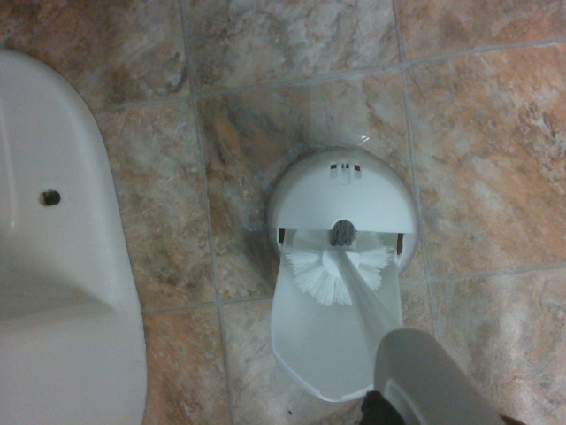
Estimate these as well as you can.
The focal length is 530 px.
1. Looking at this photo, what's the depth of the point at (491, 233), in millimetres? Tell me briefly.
Relative to the camera, the point at (491, 233) sits at a depth of 464 millimetres.
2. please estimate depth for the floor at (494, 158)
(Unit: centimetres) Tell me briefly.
The depth of the floor at (494, 158) is 46.5 centimetres.
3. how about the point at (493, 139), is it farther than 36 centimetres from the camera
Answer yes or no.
yes
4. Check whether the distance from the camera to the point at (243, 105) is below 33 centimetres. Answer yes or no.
no
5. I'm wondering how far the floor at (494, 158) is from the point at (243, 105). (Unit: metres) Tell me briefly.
Between the point at (243, 105) and the floor at (494, 158), the distance is 0.225 metres.
